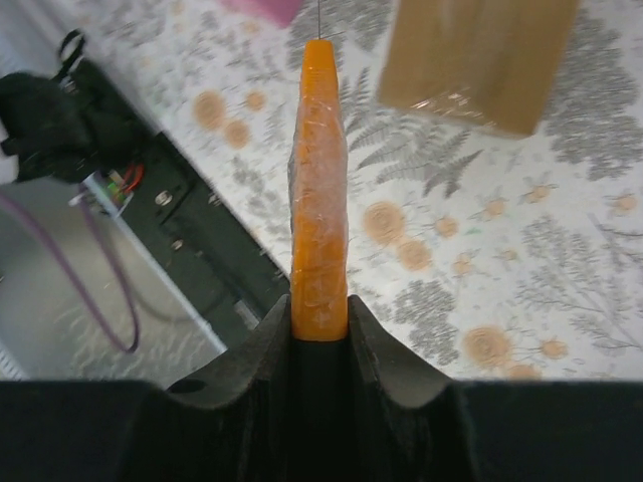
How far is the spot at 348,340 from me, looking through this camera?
115 mm
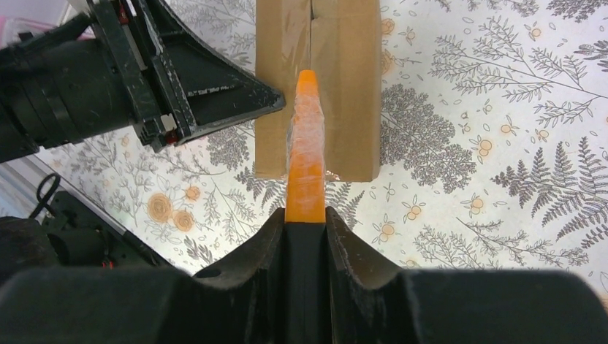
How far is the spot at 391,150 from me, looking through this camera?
344 mm
